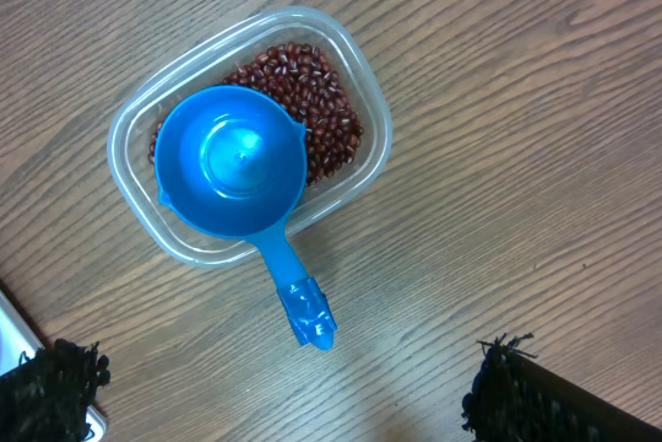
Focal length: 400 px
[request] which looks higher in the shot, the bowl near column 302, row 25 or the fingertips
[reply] the bowl near column 302, row 25
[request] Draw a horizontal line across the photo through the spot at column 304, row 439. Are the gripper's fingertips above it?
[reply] yes
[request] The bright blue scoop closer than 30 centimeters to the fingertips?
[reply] yes
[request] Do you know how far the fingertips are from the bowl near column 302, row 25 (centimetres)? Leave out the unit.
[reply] 19.0
